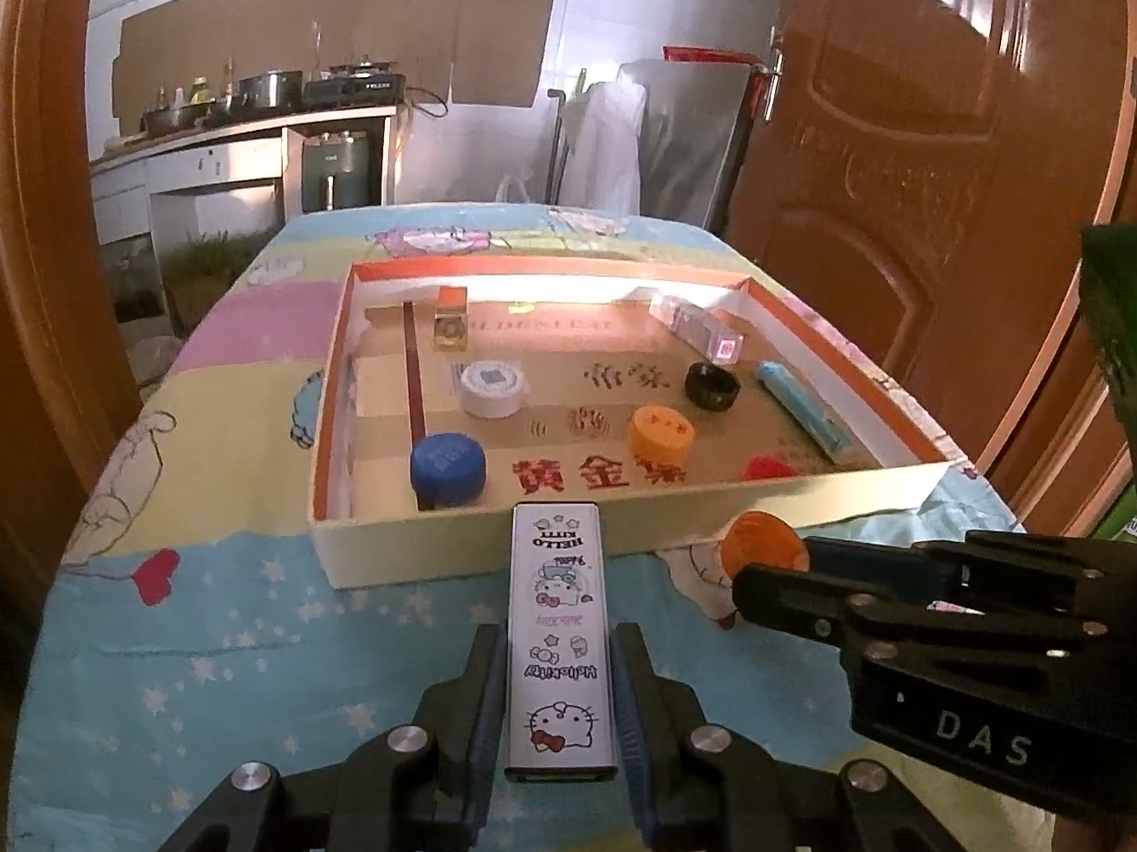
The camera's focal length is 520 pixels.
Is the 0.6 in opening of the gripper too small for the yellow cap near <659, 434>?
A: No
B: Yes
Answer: B
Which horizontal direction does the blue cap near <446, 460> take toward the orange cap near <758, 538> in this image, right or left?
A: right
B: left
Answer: A
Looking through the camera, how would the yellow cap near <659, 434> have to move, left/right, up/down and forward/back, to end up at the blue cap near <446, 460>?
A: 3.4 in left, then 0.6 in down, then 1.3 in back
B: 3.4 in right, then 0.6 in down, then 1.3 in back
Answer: A
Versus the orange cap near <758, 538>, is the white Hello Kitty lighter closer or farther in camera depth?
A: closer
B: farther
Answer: A
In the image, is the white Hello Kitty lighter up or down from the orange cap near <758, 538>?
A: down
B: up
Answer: A
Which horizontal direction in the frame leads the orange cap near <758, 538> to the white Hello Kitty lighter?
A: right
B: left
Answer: B
